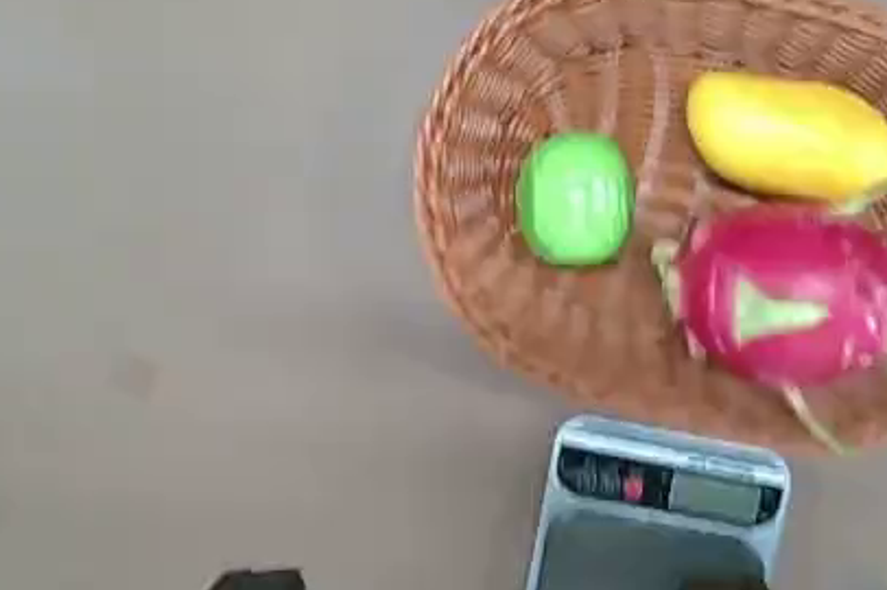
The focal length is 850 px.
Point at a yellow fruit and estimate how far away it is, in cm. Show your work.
Pixel: (778, 136)
Endpoints: (785, 193), (800, 81)
Apparent span = √((800 - 785)² + (193 - 81)²) = 113 px
True span ≈ 6.1 cm
Distance from the camera = focal length × true span / apparent span = 850 × 6.1 / 113 = 45.9 cm
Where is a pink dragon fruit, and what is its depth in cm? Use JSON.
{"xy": [798, 300], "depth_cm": 40.4}
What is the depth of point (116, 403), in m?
0.553
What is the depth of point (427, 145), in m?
0.453
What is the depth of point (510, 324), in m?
0.487
